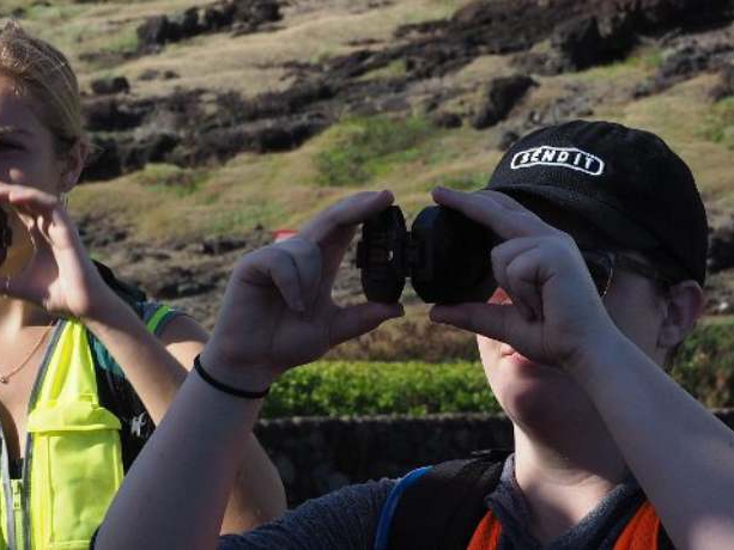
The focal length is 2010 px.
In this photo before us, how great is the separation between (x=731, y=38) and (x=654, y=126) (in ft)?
21.8

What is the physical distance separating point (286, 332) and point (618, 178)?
0.48 m

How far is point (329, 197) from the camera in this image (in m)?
35.9

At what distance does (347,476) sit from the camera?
13306 millimetres

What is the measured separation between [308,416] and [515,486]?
11.3 metres

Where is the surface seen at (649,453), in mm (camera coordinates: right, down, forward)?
(300, 190, 2138)

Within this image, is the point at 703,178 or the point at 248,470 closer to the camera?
the point at 248,470

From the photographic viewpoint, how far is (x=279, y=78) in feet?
141

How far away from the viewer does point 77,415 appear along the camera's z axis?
3.10 metres

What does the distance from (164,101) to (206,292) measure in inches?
455

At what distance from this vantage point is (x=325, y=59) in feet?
141

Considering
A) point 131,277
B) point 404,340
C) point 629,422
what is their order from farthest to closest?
point 131,277, point 404,340, point 629,422

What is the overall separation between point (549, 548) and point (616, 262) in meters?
0.37

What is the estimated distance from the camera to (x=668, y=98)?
38868mm

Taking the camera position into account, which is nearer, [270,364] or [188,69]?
[270,364]

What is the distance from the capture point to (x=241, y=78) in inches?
1693

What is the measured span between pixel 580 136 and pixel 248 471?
810mm

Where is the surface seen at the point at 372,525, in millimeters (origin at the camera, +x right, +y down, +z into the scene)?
(8, 321, 2568)

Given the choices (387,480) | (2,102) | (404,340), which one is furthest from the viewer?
(404,340)

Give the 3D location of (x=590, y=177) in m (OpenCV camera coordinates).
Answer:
(0.28, -0.12, 2.54)

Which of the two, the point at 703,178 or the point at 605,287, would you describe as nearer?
the point at 605,287

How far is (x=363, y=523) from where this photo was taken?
257 centimetres

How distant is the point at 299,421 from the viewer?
1312 centimetres
